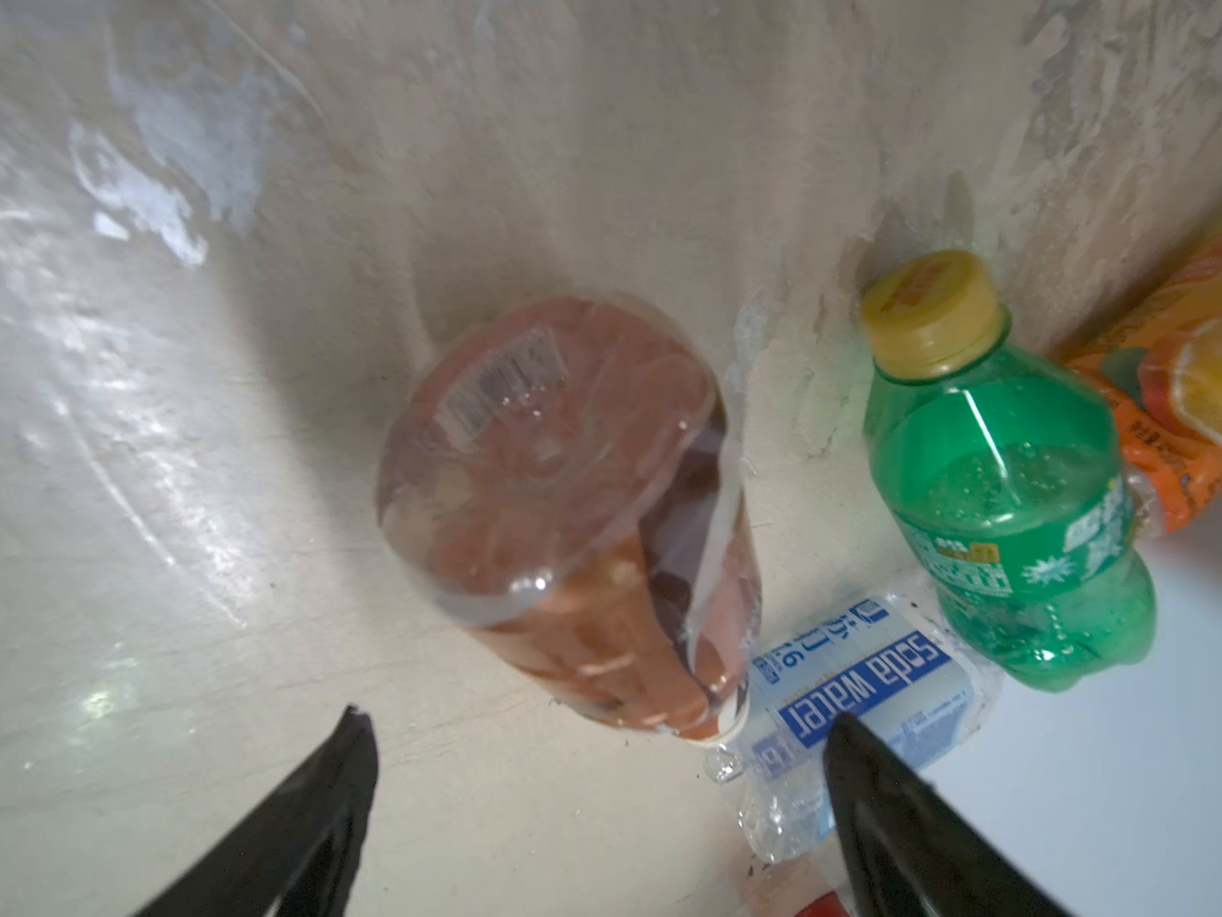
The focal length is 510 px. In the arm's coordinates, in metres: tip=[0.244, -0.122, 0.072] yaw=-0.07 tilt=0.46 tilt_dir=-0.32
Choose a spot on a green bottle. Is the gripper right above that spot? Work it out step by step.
Green bottle: at (992, 437)
Spot straight below the gripper: (499, 531)
Error right in the picture ≈ 0.122 m
Error up in the picture ≈ 0.022 m
Picture right, in the arm's axes = (cos(yaw), sin(yaw)) = (cos(-0.07), sin(-0.07)) = (0.998, -0.070)
Picture up, in the arm's axes = (-sin(yaw), cos(yaw)) = (0.070, 0.998)
Move = error right · picture right + error up · picture up = 0.122 · (0.998, -0.070) + 0.022 · (0.070, 0.998) = (0.123, 0.013) m
Goal = tip + move = (0.244, -0.122) + (0.123, 0.013) = (0.367, -0.109) m
Distance to move = √(0.123² + 0.013²) = 0.124 m
Lined up (within 0.02 m)? 0.124 ≥ 0.02, so no
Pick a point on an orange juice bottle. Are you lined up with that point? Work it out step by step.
Orange juice bottle: at (1201, 396)
Spot straight below the gripper: (499, 531)
Error right in the picture ≈ 0.224 m
Error up in the picture ≈ 0.014 m
Picture right, in the arm's axes = (cos(yaw), sin(yaw)) = (cos(-0.07), sin(-0.07)) = (0.998, -0.070)
Picture up, in the arm's axes = (-sin(yaw), cos(yaw)) = (0.070, 0.998)
Move = error right · picture right + error up · picture up = 0.224 · (0.998, -0.070) + 0.014 · (0.070, 0.998) = (0.225, -0.002) m
Goal = tip + move = (0.244, -0.122) + (0.225, -0.002) = (0.469, -0.124) m
Distance to move = √(0.225² + (-0.002)²) = 0.225 m
Lined up (within 0.02 m)? 0.225 ≥ 0.02, so no
